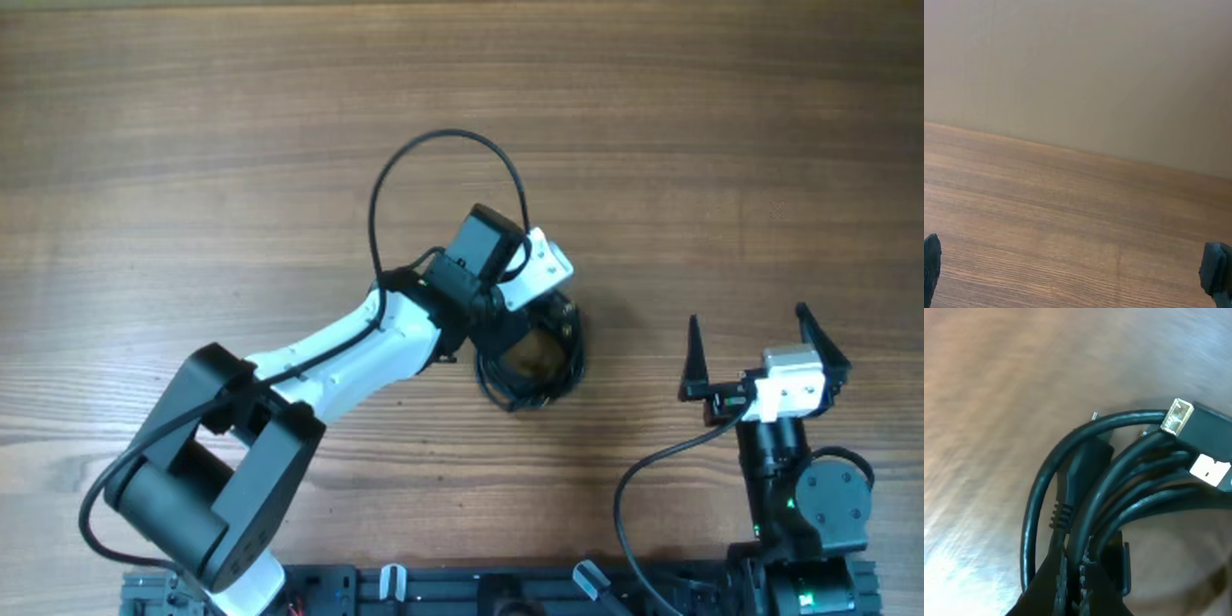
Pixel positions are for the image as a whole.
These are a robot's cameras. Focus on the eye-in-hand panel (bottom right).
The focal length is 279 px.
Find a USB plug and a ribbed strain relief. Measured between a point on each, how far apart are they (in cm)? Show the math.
USB plug: pixel (1179, 414), depth ≈ 10.1 cm
Ribbed strain relief: pixel (1057, 513), depth ≈ 10.6 cm
Difference across the image ≈ 5.8 cm
Depth difference = 10.6 - 10.1 = 0.5 cm
Straight-line distance = √(difference across the image² + depth difference²) = √(5.8² + 0.5²) = 5.8 cm
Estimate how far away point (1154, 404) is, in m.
0.134
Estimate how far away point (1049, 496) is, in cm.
12.9
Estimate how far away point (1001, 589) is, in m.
0.126
